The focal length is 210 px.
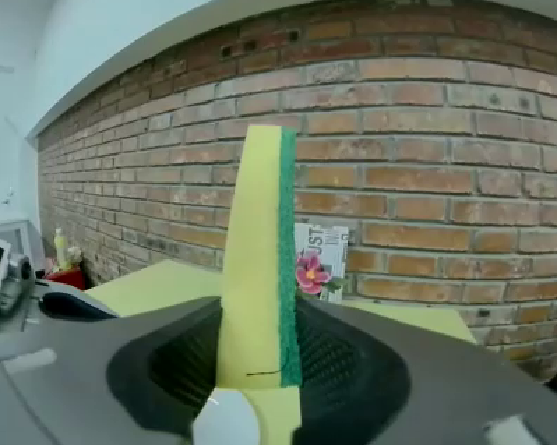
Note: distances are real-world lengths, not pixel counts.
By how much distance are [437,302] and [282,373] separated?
48.1cm

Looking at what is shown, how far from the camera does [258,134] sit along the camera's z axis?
0.127 meters

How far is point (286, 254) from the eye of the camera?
0.104m

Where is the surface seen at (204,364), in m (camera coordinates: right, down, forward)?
(-0.029, 0.059, 0.077)

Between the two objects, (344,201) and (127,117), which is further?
(127,117)

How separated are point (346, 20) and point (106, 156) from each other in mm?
997

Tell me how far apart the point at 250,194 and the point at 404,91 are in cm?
44.2

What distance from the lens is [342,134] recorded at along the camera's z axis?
0.413 metres

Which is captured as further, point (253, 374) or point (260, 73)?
point (260, 73)

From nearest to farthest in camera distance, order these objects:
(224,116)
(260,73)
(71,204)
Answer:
(260,73) → (224,116) → (71,204)

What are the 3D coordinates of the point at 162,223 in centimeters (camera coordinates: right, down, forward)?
(-37.8, 1.1, 63.6)

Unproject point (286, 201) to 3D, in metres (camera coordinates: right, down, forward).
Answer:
(0.005, -0.011, 0.115)

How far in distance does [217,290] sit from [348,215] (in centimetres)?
34.7

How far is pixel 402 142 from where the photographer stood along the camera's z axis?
1.233 ft

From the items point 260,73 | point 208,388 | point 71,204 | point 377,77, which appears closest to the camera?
point 208,388

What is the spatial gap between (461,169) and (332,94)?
31.0 cm

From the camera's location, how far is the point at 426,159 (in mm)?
366

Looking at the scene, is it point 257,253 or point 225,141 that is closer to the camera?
point 257,253

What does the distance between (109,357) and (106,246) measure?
3.511 ft

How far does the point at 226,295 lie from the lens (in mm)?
94

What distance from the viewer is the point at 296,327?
97 millimetres

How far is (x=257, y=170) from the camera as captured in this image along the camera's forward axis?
0.117 m

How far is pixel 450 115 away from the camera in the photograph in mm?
330
